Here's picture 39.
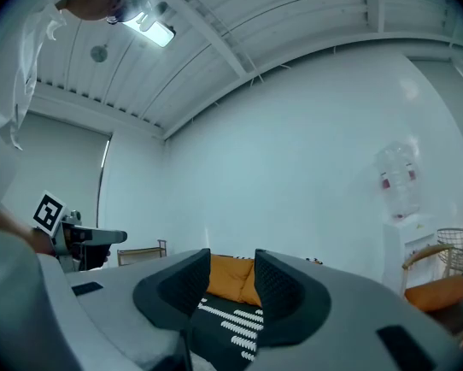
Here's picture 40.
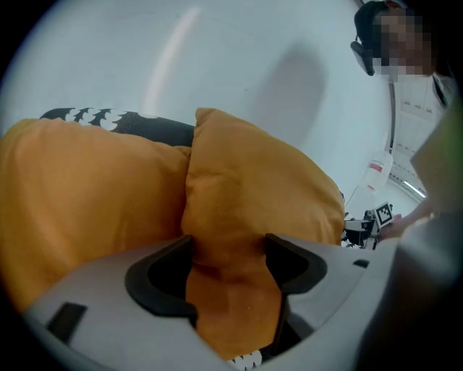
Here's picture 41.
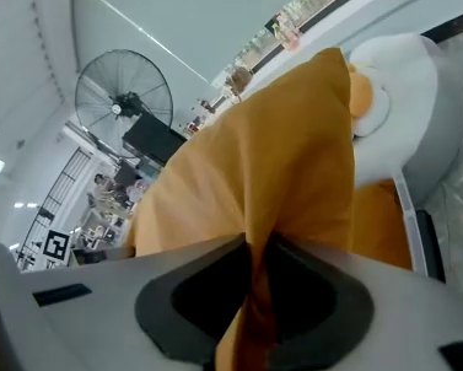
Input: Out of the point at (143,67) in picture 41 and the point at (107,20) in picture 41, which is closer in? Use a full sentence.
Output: Comparing the point at (143,67) in picture 41 and the point at (107,20) in picture 41, the smaller distance from the camera belongs to the point at (143,67) in picture 41.
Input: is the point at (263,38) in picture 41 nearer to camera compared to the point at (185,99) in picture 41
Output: yes
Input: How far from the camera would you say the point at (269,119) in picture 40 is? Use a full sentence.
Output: Seen from the camera, the point at (269,119) in picture 40 lies at a depth of 0.27 metres.
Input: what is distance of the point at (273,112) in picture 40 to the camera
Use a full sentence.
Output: Seen from the camera, the point at (273,112) in picture 40 lies at a depth of 0.26 metres.
